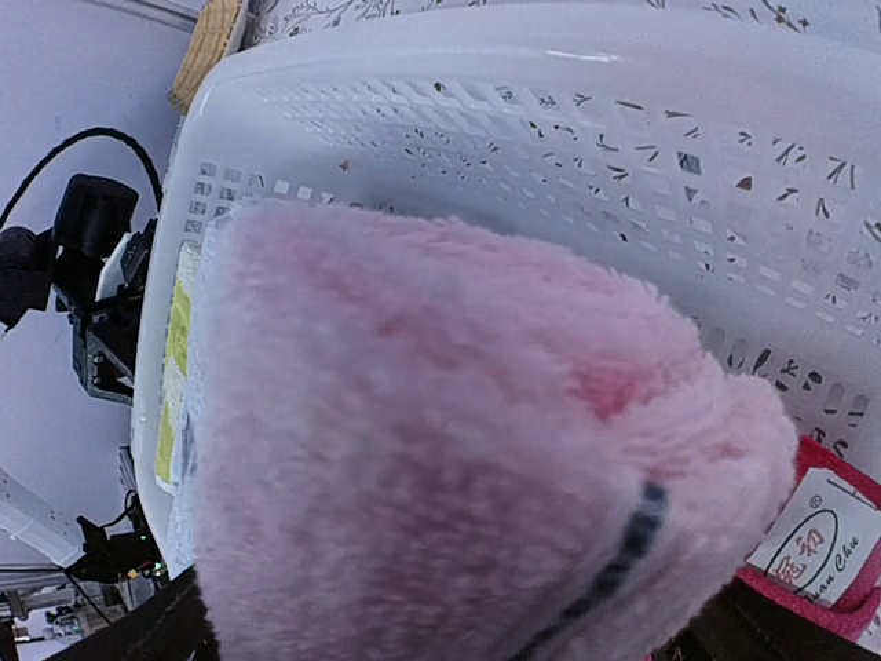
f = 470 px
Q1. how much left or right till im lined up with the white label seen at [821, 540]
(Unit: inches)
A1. Roughly 3.0 inches to the right.

